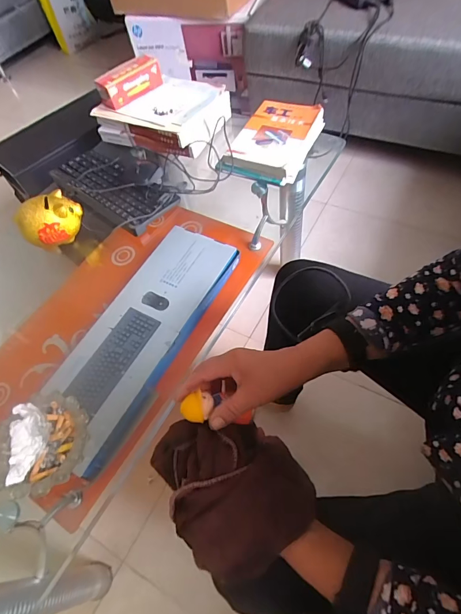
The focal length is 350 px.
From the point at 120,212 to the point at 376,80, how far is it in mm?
1053

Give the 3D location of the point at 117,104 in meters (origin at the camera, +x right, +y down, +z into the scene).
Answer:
(-0.282, -0.504, 0.877)

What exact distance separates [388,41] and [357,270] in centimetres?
75.5

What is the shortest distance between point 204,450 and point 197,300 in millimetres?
431

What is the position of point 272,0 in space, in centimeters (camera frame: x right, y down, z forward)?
(18.6, -136.1, 156.5)

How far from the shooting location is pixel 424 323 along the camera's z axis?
38.4cm

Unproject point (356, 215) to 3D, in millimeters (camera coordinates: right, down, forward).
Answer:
(460, -334, 1281)

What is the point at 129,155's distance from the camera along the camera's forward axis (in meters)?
0.89

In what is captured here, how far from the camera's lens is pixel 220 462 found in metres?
0.35

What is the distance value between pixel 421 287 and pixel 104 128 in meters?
0.86

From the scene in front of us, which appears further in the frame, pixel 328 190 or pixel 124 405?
pixel 328 190

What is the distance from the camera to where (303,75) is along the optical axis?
4.306 ft

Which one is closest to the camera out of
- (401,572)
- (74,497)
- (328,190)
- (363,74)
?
(401,572)

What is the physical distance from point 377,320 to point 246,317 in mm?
676

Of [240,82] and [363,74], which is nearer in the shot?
[363,74]

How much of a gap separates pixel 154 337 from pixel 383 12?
1330 mm

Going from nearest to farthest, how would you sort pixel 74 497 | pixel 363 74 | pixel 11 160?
pixel 74 497, pixel 11 160, pixel 363 74

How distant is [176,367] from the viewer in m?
0.73

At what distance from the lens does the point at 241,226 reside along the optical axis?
1349 mm

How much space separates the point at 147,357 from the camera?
2.251 feet

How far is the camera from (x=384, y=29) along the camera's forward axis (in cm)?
117.2

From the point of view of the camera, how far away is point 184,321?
0.72m
